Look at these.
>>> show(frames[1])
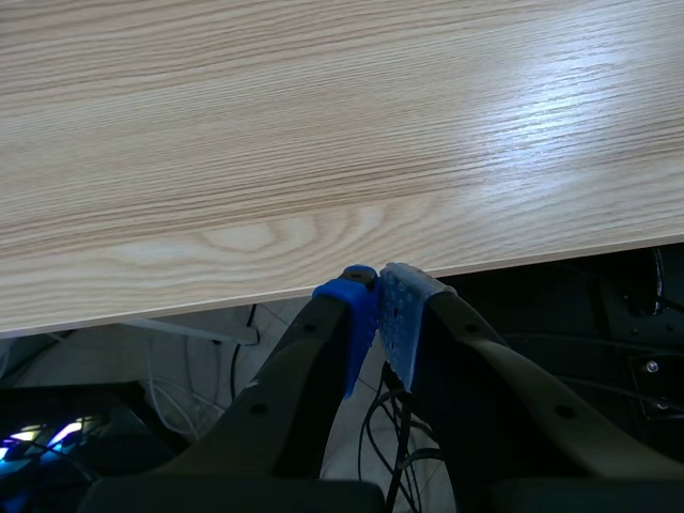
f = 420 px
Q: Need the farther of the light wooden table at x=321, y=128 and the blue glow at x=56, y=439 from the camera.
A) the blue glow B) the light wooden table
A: A
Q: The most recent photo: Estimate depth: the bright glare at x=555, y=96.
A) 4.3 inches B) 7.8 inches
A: B
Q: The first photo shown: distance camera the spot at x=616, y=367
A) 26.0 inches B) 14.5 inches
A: B
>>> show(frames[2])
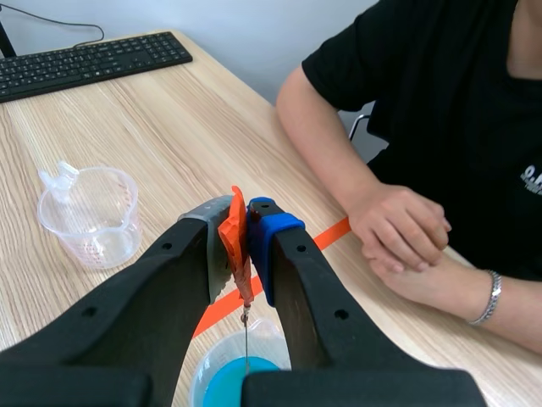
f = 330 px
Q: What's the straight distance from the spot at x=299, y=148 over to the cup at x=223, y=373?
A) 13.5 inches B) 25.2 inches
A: A
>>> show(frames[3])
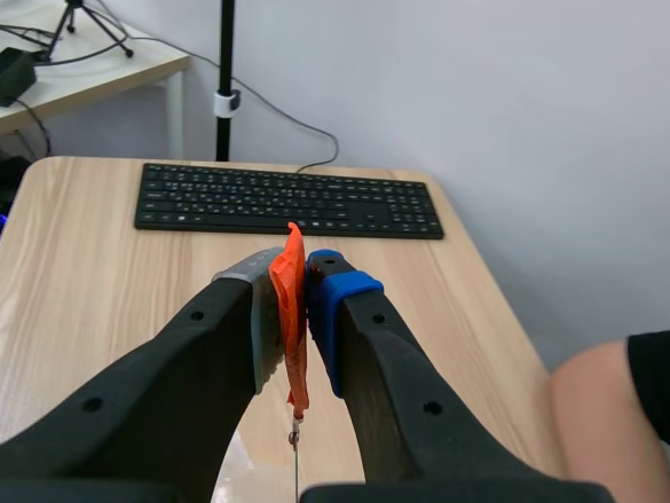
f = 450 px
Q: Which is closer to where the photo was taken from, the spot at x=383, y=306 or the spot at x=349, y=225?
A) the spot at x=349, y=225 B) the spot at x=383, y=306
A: B
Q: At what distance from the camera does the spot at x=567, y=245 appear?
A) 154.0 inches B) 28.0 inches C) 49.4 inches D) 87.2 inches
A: B
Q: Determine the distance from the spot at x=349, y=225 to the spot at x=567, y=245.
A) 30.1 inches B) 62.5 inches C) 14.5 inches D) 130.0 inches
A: C
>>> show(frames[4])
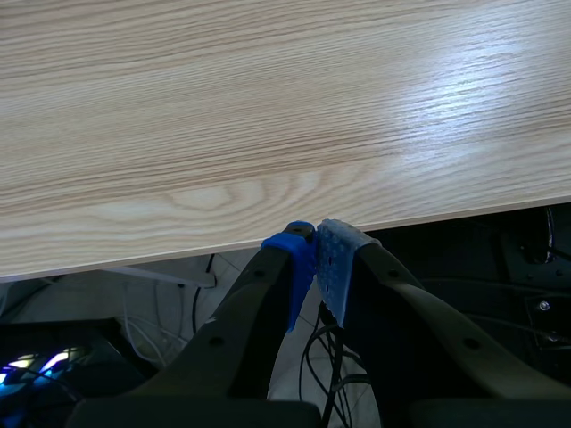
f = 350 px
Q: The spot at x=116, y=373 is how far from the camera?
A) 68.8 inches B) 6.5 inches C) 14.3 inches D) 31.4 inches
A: D
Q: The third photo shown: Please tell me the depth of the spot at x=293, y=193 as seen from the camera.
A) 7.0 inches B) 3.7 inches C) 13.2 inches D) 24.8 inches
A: D
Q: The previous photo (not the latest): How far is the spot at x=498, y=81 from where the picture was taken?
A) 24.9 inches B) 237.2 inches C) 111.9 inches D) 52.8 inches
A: A
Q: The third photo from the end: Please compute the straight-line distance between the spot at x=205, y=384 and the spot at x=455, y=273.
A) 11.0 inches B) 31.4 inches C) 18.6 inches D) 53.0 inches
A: A
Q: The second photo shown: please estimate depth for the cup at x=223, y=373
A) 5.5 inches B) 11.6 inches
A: B
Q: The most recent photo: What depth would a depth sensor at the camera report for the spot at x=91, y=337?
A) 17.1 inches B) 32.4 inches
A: B
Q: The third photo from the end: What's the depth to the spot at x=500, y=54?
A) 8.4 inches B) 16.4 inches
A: B
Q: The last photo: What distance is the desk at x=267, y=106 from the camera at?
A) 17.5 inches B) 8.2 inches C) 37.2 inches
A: B
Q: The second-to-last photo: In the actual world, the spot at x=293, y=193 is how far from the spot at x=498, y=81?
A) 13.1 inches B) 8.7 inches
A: A
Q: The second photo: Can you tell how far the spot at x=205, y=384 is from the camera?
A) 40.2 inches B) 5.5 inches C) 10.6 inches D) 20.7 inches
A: C
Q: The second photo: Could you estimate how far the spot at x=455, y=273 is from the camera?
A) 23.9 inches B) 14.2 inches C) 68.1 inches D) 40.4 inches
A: B
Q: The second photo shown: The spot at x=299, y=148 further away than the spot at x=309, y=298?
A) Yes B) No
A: A
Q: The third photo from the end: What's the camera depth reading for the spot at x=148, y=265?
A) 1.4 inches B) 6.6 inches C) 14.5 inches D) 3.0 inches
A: D
